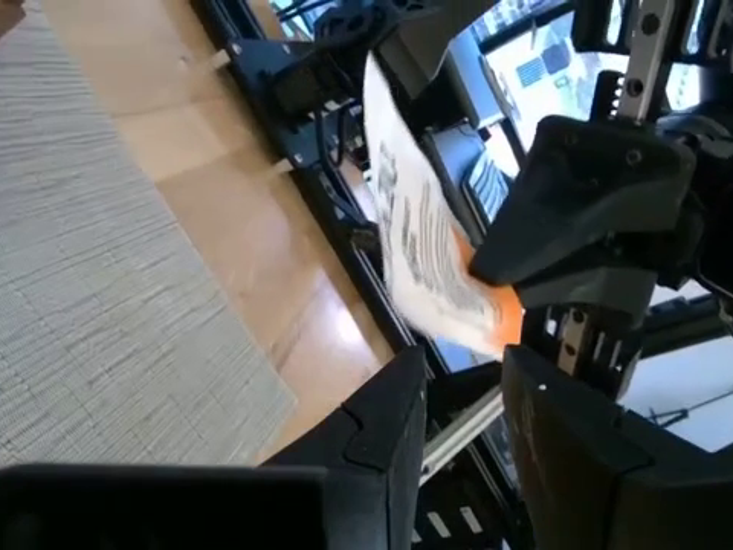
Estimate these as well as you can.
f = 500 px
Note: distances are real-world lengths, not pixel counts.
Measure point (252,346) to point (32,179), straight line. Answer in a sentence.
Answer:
The distance of point (252,346) from point (32,179) is about 16.4 cm.
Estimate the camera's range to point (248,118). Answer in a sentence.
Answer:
The camera's distance to point (248,118) comes out to 46.6 cm.
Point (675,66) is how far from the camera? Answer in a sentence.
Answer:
Point (675,66) sits 18.9 cm from the camera.
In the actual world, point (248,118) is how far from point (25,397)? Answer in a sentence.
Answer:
Measured in 3D, the distance from point (248,118) to point (25,397) is 31.7 cm.
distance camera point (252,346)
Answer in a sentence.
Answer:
The camera sees point (252,346) at a depth of 35.9 cm.
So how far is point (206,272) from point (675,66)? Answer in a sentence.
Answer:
Point (206,272) and point (675,66) are 29.3 cm apart.
